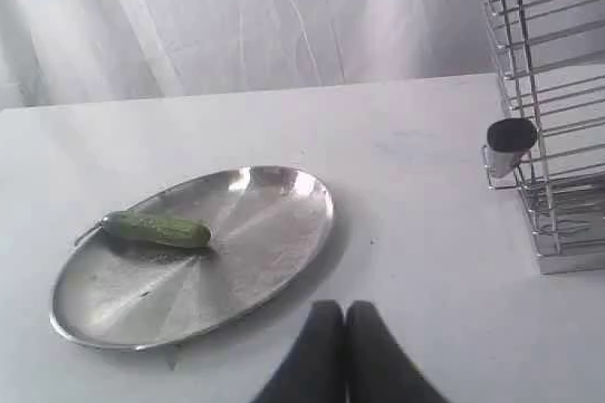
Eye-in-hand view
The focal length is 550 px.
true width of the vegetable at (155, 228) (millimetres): 29
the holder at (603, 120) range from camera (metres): 0.585
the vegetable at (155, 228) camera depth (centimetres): 54.4
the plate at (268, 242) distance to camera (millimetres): 511
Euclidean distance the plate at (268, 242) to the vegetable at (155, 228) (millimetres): 120
